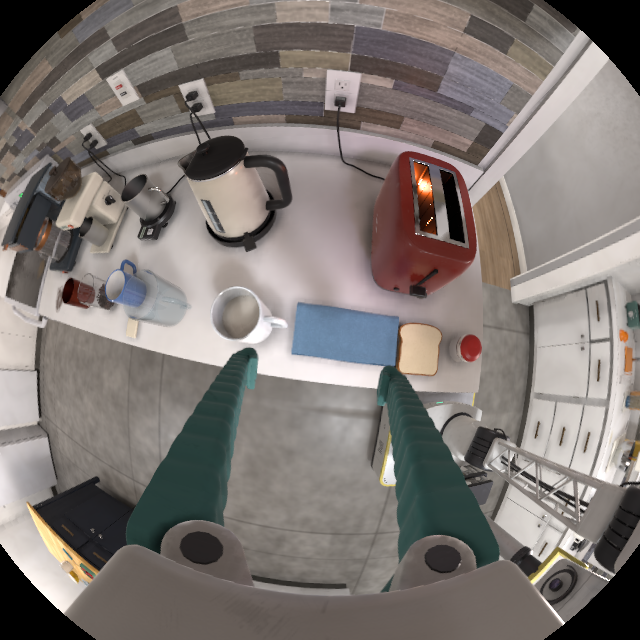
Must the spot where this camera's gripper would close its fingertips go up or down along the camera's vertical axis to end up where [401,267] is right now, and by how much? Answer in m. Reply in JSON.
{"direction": "up", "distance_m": 0.162}

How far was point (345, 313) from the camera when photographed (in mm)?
489

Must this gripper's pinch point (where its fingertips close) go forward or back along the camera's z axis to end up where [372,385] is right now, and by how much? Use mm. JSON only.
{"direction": "forward", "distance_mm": 184}

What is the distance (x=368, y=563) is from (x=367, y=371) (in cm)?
200.1

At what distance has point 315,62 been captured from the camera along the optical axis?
0.922ft

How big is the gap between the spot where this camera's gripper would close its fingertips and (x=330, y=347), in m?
0.19

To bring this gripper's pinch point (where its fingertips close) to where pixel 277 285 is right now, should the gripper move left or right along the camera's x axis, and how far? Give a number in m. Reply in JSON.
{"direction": "left", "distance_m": 0.090}

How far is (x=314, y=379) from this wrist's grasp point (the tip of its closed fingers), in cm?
19.1

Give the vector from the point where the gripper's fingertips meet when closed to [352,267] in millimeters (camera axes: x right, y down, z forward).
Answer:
(75, -189, 221)

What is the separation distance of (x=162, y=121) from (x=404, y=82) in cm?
66.1

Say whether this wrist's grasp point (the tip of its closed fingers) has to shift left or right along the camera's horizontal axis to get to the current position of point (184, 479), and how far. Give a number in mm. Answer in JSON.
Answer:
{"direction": "left", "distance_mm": 39}

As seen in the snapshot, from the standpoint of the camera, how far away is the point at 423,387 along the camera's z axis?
48.1 cm

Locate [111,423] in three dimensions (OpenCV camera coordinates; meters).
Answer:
(-1.700, 0.844, 1.247)

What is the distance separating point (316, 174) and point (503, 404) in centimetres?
196.5

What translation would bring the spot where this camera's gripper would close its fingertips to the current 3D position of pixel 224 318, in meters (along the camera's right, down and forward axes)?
(-0.174, -0.074, 0.117)

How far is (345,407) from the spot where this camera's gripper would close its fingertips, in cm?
115.8

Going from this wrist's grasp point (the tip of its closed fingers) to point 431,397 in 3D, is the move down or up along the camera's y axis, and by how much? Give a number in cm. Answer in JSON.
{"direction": "down", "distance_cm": 33.5}

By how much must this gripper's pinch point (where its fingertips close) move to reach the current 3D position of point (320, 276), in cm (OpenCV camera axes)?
(0.3, -16.7, 21.6)

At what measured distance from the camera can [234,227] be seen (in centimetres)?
45.1

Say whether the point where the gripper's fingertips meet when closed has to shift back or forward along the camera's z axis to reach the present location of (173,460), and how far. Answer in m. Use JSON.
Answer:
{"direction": "back", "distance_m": 0.235}
